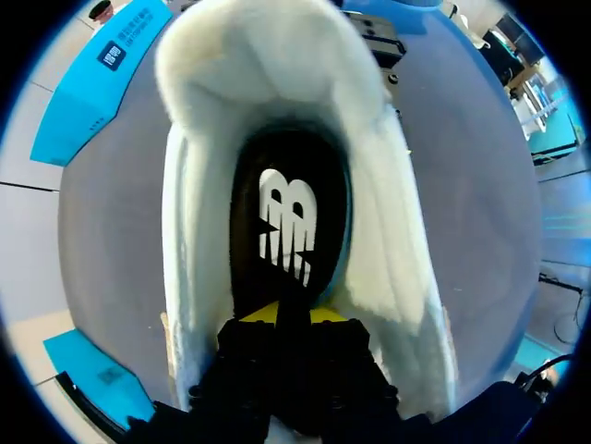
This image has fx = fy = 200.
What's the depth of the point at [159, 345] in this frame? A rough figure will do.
That's 15 cm.
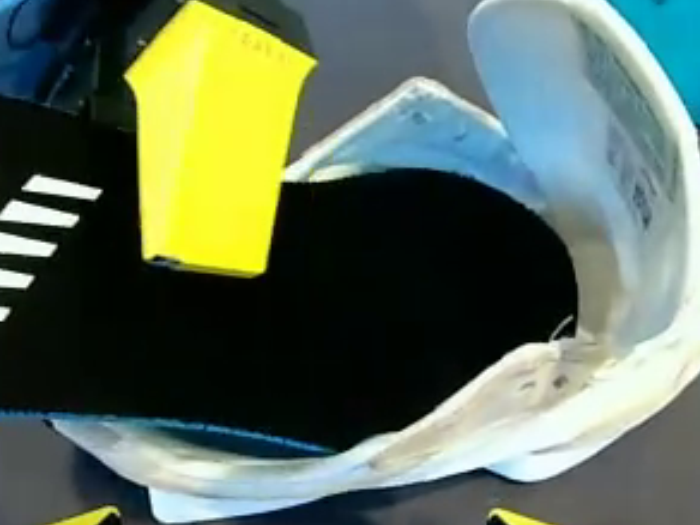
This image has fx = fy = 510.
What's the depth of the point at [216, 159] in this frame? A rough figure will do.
That's 8 cm.
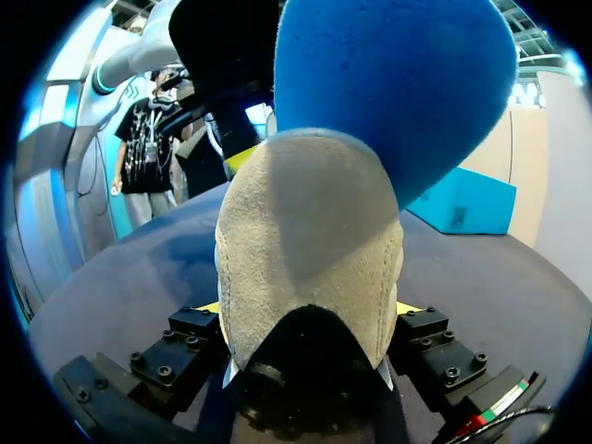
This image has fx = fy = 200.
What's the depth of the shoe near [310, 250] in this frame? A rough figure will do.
That's 6 cm.
